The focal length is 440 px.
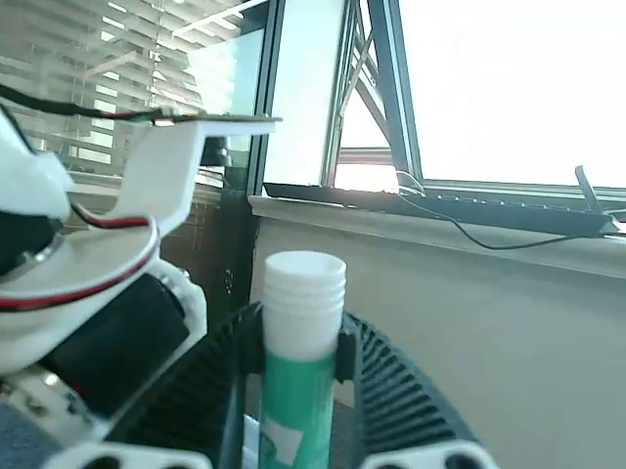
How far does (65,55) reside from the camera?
579 millimetres

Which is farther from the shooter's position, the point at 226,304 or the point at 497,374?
the point at 226,304

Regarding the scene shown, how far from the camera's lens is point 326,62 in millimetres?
801

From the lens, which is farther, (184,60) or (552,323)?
(184,60)

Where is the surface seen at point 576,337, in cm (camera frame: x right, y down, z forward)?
(22.1, 9.0, 38.8)

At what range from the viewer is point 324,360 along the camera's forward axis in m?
0.111

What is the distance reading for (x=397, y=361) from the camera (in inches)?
4.08

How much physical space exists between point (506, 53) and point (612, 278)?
1.640 ft

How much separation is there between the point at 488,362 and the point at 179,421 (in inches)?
16.75

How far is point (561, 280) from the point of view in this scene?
39.0 centimetres

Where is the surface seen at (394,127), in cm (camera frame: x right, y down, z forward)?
(14.4, -22.1, 90.7)

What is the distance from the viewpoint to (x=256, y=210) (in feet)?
2.186

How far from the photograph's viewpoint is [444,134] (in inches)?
33.02

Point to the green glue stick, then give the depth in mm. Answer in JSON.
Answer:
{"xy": [298, 391], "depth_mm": 111}

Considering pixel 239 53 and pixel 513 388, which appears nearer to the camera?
pixel 513 388

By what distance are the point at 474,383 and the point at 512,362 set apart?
0.050 meters

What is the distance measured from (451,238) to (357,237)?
0.143 metres

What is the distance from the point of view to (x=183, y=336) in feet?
0.404
